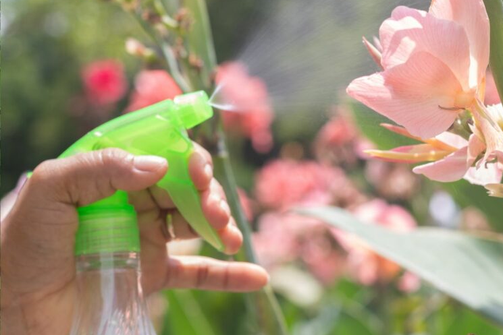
### How wide is the green bottle cap where the fingers would close on it?
about 0.029 m

### Tell me which of the pink canna flower at pixel column 438, row 79 and the green bottle cap sits nearer to the lens.
the pink canna flower

### How far off is the spray nozzle at pixel column 147, row 141 from whoever took this picture?
about 0.578 m

